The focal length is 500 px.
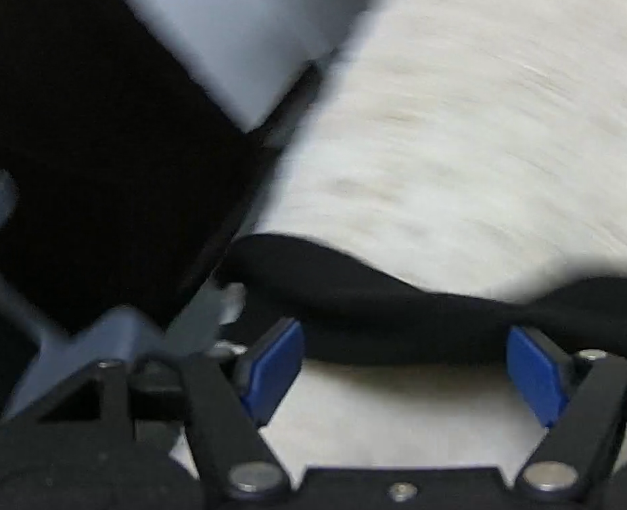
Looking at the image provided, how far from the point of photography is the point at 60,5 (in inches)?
46.78

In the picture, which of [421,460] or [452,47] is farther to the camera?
[452,47]

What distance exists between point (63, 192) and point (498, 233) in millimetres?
1310

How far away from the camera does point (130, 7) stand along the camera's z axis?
1.361m

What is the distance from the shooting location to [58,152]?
49.09 inches

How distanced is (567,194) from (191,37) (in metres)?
1.778

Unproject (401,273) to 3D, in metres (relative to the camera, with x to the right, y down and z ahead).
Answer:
(0.044, 0.009, 0.248)

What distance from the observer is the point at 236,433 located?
0.229ft

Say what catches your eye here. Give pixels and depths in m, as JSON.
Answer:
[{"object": "blanket", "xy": [596, 72], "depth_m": 0.243}]

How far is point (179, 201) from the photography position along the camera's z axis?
155.0cm

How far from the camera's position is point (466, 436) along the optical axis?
0.178m

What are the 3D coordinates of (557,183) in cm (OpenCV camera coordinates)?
(12.0, -3.5, 22.5)

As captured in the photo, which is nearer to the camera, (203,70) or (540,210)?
(540,210)

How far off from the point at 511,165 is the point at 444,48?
163mm

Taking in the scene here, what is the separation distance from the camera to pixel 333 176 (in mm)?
327

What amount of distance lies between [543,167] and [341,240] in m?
0.119

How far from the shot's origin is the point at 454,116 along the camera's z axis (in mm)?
303

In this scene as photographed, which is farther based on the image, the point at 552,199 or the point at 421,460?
the point at 552,199
